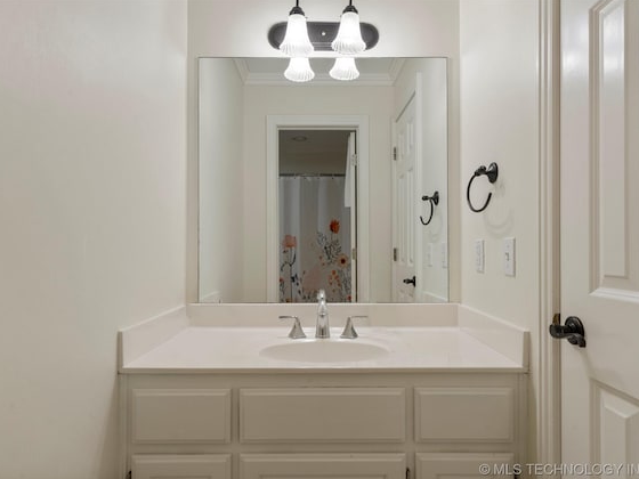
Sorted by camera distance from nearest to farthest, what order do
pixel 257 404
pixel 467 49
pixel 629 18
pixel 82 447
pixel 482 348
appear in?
pixel 629 18
pixel 82 447
pixel 257 404
pixel 482 348
pixel 467 49

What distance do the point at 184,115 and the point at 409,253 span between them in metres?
1.06

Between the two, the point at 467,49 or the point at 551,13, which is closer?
the point at 551,13

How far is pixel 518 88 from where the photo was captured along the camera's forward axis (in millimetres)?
1231

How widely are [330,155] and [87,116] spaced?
1.00 meters

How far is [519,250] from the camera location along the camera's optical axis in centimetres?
122

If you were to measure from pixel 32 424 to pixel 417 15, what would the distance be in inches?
72.8

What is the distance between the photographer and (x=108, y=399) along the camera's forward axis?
115 centimetres

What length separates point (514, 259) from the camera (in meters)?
1.26

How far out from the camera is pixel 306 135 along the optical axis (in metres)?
1.83

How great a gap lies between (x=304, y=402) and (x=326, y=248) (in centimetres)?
76

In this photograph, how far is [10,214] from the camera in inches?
30.4

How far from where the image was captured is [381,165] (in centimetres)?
183

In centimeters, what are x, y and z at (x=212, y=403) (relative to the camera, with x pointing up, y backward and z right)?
(-44, -120, -29)

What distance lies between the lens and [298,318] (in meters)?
1.71

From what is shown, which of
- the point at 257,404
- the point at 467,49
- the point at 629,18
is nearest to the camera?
the point at 629,18

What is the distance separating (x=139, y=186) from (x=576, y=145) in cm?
116

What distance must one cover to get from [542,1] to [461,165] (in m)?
0.72

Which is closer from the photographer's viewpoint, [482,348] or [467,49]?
[482,348]

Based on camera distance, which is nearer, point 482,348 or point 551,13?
point 551,13

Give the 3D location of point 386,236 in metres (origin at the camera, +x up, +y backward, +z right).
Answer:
(0.01, -1.83, 0.28)

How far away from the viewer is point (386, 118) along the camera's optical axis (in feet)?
5.98

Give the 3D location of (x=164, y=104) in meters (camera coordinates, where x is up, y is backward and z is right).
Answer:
(0.47, -1.54, -0.54)
